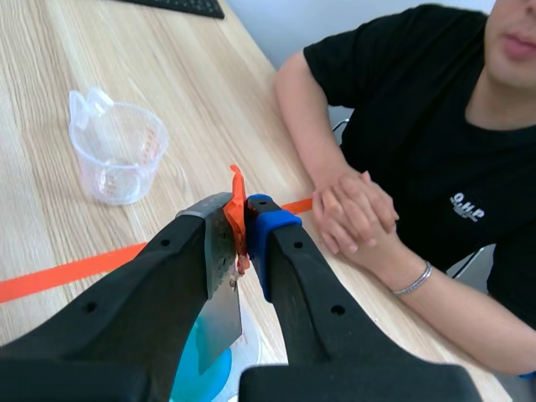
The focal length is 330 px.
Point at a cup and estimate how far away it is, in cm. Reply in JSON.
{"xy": [120, 140], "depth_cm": 39.0}
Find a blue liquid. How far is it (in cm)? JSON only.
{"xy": [193, 387], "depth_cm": 29.0}
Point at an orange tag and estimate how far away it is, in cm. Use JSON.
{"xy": [233, 211], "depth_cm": 11.5}
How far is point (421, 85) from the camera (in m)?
0.520
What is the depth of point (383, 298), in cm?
47.2
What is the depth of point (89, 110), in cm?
34.7
